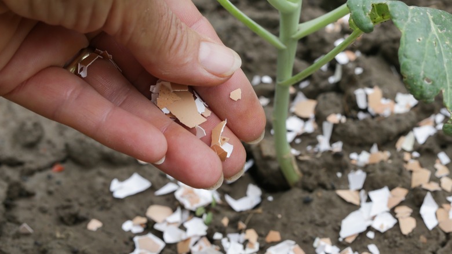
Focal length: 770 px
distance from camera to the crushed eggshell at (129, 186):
345 millimetres
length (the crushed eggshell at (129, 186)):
18 millimetres
